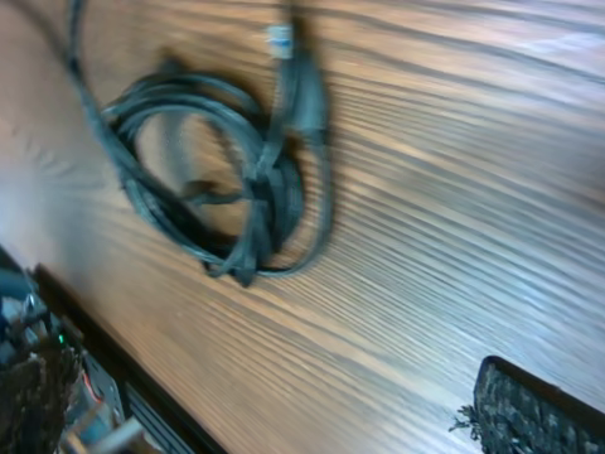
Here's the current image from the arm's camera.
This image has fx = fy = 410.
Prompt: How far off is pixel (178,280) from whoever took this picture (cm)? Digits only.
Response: 28.6

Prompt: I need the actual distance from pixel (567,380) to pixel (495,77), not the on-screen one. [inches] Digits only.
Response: 3.9

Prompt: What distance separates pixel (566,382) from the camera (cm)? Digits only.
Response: 13.7

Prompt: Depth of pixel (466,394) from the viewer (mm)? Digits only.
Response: 164

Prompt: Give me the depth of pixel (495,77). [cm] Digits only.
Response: 11.8

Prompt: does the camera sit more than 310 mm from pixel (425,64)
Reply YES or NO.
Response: NO

